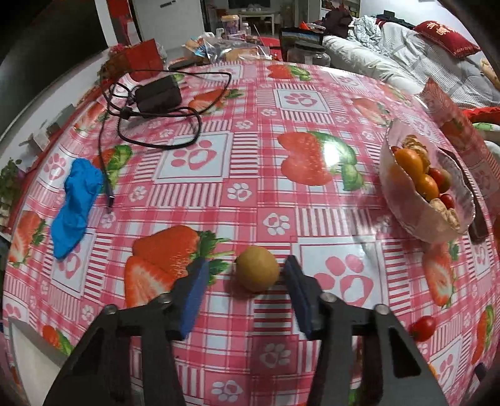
What's the grasp width for the small yellow-brown fruit?
Options: 59mm | 27mm
27mm
What is the distance between the camera and the small yellow-brown fruit?
Options: 103mm | 148mm | 214mm
103mm
